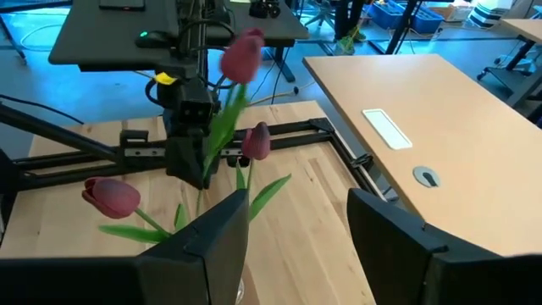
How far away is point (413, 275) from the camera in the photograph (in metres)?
0.064

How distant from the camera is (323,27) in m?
3.645

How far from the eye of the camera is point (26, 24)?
2.703 metres

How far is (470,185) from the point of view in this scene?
75.9 centimetres

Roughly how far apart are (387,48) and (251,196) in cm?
329.1

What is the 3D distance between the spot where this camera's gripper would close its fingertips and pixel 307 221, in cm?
51.4

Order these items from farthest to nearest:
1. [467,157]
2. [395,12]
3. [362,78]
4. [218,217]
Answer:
[395,12], [362,78], [467,157], [218,217]

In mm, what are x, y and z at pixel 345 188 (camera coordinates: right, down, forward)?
(172, 89, 683)

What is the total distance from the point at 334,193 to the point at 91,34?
0.914m

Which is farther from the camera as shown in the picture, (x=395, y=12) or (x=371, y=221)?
(x=395, y=12)

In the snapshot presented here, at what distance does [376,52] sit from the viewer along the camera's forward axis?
11.118 ft

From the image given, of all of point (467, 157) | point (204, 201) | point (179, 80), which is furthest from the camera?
point (467, 157)

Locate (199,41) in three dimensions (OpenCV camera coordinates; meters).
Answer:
(-0.135, -0.197, 0.482)

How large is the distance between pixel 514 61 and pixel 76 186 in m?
4.292

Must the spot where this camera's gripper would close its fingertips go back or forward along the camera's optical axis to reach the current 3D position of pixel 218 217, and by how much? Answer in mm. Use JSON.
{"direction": "back", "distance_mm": 32}

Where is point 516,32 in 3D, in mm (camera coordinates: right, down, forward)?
(1679, -840, 1904)

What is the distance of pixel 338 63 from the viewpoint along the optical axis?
3.774 ft

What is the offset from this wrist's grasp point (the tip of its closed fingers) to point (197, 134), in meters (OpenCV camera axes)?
(-0.117, -0.044, 0.264)

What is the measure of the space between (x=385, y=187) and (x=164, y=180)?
0.577 m

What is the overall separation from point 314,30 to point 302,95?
150.8cm

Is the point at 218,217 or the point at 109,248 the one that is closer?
the point at 218,217

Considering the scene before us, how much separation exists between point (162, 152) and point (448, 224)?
704mm

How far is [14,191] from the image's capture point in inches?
21.33

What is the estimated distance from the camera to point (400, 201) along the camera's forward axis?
0.730m

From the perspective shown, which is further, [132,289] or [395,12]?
[395,12]

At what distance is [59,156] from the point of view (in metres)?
0.603

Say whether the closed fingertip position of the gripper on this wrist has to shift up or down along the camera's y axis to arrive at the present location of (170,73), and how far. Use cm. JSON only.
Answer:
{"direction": "up", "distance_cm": 13.0}
